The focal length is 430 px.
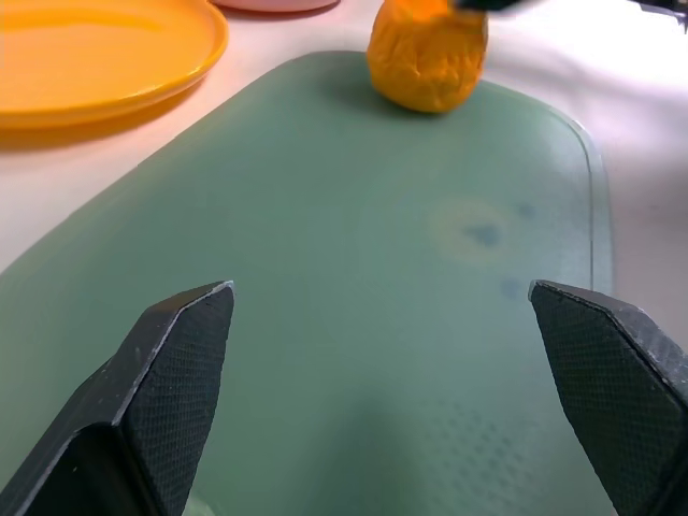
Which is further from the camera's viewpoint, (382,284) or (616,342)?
(382,284)

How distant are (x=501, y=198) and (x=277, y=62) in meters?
0.186

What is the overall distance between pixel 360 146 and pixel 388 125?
0.031 metres

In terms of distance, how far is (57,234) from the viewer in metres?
0.167

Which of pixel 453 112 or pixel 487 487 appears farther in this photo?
pixel 453 112

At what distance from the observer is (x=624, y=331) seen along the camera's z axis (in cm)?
6.8

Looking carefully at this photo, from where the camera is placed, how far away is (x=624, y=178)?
23.6 cm

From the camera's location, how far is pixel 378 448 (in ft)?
0.395

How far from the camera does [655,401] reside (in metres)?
0.061

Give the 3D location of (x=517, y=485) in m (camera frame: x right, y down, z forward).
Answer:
(0.049, 0.063, 0.117)

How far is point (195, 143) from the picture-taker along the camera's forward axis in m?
0.218

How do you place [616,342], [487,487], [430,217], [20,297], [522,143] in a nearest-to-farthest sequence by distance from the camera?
[616,342] → [487,487] → [20,297] → [430,217] → [522,143]

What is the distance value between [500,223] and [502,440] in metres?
0.103

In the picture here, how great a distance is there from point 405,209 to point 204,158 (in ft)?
0.335

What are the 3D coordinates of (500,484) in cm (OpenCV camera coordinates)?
(4.4, 6.3, 11.7)

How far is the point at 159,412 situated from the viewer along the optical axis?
64 mm

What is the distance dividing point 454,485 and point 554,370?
4.8 cm

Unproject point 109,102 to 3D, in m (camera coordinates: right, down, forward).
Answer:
(-0.115, -0.077, 0.205)

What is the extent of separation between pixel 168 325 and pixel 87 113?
0.182 m

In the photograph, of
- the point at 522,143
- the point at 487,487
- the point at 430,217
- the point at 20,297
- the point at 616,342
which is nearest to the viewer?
the point at 616,342

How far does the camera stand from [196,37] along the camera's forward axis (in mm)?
292

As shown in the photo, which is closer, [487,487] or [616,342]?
[616,342]

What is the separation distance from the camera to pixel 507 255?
0.182 m
